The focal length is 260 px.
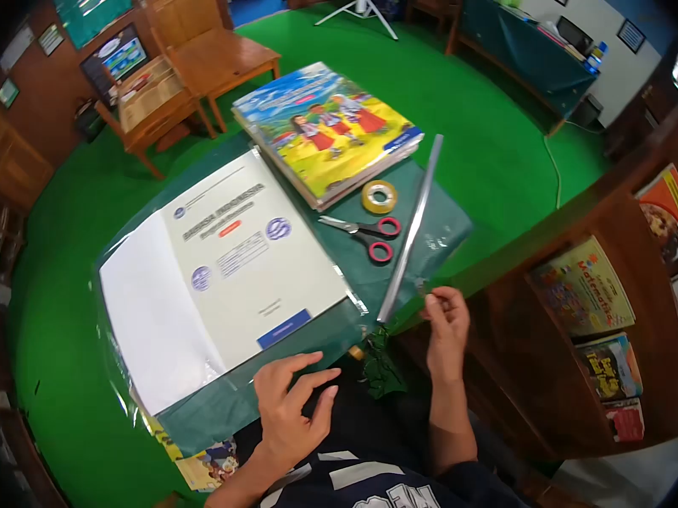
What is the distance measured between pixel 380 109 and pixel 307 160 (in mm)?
163

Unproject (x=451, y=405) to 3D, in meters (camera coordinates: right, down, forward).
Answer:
(0.156, 0.211, 0.295)

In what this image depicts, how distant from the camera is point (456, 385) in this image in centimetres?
29.3

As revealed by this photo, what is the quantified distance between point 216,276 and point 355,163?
0.831 ft

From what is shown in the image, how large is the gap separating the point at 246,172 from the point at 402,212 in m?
0.254

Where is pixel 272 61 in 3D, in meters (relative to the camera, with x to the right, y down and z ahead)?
(-0.362, -1.024, 1.075)

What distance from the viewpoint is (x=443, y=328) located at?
1.012 ft

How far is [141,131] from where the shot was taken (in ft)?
2.891

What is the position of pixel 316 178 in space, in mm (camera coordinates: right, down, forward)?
(-32, -104, 348)

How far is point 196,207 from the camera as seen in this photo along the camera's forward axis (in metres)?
0.371

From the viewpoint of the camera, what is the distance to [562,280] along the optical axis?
376 millimetres

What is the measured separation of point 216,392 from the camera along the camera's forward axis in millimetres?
296

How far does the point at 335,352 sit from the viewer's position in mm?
316

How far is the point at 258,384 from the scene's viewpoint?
262 mm

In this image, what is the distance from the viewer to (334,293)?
0.336 metres

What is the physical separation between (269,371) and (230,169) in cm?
32.2

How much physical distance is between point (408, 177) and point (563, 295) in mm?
412
